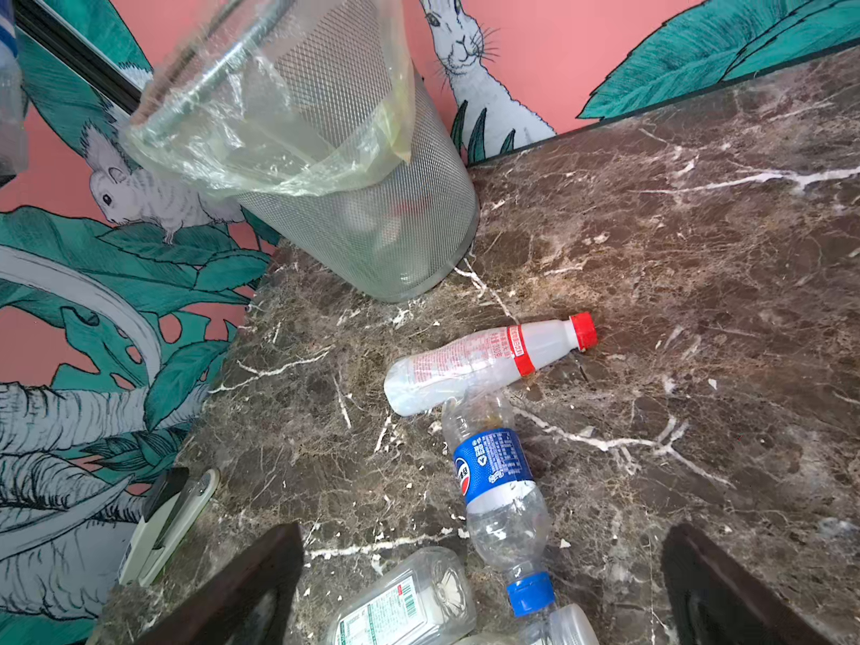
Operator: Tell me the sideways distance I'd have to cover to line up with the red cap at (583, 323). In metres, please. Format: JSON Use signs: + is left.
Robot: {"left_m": -0.096}
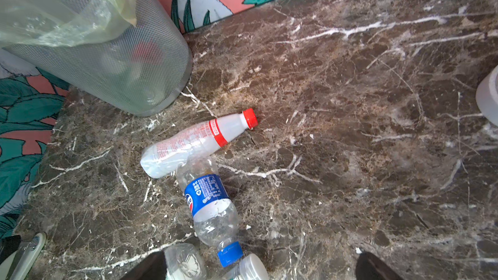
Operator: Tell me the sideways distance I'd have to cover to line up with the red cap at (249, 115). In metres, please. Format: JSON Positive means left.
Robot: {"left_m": 0.013}
